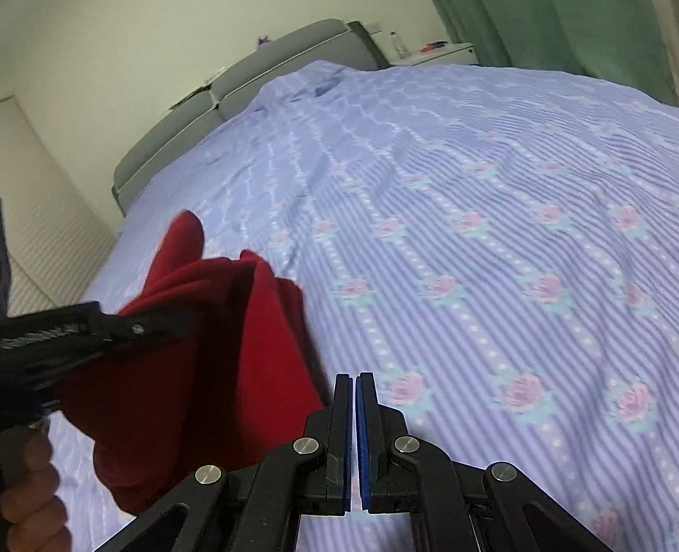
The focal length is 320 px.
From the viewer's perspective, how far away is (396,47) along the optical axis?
1.77 meters

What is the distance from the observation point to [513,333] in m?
0.17

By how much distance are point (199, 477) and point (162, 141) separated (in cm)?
207.8

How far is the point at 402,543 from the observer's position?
11.0 centimetres

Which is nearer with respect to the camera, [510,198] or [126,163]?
[510,198]

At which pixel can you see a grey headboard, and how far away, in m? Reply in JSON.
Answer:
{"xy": [242, 77], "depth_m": 1.537}

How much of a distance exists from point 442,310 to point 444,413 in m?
0.07

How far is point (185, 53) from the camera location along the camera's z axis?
5.086ft

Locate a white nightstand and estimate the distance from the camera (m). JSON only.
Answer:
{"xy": [440, 54], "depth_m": 1.497}

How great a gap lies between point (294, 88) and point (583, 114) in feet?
3.80

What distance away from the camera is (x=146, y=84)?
5.197 feet

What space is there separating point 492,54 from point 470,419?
175.0cm

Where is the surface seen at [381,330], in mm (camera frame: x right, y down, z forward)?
(28, 36, 211)

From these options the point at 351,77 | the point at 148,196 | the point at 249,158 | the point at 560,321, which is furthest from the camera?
the point at 148,196

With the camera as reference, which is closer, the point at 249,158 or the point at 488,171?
the point at 488,171

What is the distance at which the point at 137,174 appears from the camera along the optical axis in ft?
5.41

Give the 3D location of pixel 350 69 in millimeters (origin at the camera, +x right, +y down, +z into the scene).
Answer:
(41, -900, 1189)

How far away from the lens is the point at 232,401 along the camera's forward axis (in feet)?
0.57

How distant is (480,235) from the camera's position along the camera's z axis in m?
0.23
